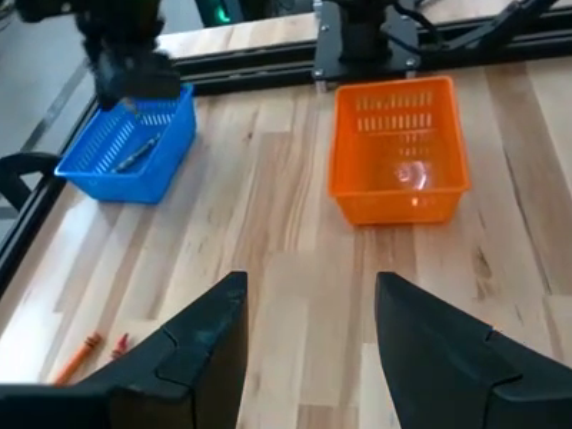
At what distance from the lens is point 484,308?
35.5 centimetres

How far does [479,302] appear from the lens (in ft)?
1.18

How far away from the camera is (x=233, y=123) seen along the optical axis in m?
0.57

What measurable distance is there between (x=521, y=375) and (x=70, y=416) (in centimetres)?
5.5

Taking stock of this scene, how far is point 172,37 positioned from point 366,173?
445 millimetres

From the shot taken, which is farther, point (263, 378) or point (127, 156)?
point (127, 156)

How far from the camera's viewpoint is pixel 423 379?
79mm

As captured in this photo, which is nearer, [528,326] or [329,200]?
[528,326]

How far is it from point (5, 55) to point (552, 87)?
343.8 cm

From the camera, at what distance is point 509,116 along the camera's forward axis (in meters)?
0.48

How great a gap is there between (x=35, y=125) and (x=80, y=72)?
46.6 centimetres

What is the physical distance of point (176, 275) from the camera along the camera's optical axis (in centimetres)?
43.7

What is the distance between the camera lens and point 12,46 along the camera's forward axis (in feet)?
10.09

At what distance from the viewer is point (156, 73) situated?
0.33 m

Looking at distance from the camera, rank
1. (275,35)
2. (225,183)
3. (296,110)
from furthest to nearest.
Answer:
(275,35), (296,110), (225,183)

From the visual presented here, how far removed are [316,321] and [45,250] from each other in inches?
12.36

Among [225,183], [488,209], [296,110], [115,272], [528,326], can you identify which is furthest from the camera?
[296,110]

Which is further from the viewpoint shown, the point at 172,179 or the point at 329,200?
the point at 172,179

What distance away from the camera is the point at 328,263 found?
1.345ft

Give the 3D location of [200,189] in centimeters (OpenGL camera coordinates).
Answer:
(-9.4, 2.7, -50.7)

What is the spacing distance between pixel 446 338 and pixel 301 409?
288mm

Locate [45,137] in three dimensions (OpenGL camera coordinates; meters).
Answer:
(-1.190, 0.377, -2.245)

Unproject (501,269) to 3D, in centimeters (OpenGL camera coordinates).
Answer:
(17.2, -4.4, -37.3)
